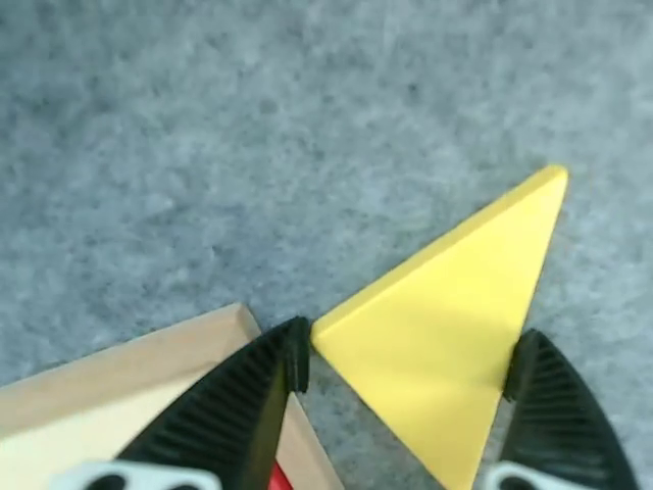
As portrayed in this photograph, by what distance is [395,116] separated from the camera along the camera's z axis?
0.323ft

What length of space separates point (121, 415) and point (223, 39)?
102 millimetres

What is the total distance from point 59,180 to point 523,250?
10.7 centimetres

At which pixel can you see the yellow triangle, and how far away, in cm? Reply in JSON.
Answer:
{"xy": [449, 307], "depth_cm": 10.6}

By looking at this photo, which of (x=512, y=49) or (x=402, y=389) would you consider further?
(x=402, y=389)

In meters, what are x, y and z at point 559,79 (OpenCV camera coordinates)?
(0.045, -0.034, 0.095)

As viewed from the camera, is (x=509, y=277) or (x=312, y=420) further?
(x=312, y=420)

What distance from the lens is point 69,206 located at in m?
0.110

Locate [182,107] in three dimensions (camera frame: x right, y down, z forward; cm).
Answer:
(-3.4, -3.0, 10.0)

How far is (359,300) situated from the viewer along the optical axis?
11.0 centimetres

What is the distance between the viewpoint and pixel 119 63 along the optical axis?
0.320 ft

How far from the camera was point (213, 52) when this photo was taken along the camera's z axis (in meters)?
0.096

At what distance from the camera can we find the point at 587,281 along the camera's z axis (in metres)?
0.112

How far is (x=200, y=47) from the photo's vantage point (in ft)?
0.313

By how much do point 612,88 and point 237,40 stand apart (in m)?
0.078

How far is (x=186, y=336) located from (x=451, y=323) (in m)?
0.065

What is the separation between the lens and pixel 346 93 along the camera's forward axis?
0.097m
